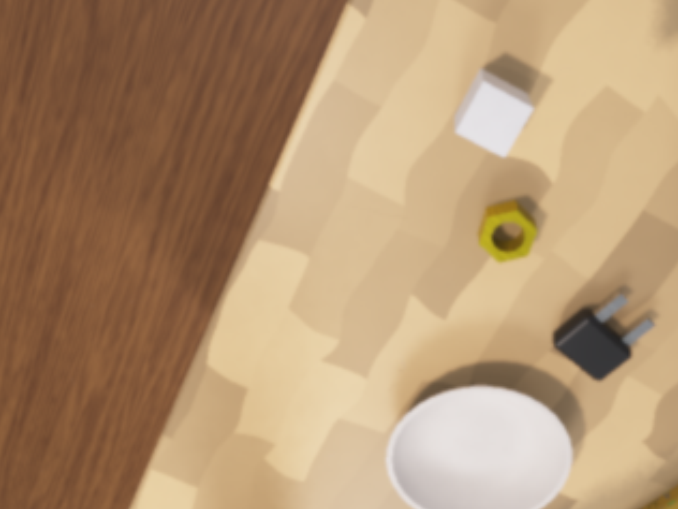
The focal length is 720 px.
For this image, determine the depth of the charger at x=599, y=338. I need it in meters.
0.366 meters
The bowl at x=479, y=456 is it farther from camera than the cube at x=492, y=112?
yes
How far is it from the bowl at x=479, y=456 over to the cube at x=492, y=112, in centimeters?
21.7 centimeters
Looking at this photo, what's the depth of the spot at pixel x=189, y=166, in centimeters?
117.8 centimeters
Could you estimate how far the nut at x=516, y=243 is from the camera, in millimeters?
355 millimeters
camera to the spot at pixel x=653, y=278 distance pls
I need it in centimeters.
36.2 centimeters
